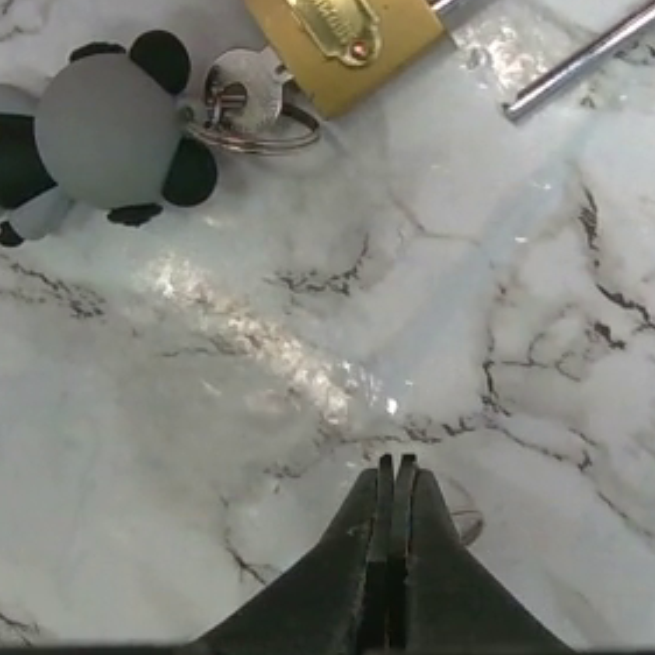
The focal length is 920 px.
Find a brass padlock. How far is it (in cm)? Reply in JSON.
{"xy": [346, 17], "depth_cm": 15.1}
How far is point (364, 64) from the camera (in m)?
0.153
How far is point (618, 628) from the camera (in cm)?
17.6
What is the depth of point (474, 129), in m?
0.163
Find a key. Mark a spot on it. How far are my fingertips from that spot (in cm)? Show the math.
Where the fingertips would meet: at (400, 494), depth: about 14.9 cm
Key: at (252, 71), depth: about 16.1 cm
Forward = object depth - fingertip depth = 16.1 - 14.9 = 1.2 cm
Right of the fingertips: about -2.7 cm
Down from the fingertips: about -7.3 cm
Total distance = sqrt(forward^2 + right^2 + down^2) = sqrt(1.2^2 + (-2.7)^2 + (-7.3)^2) = 7.9 cm
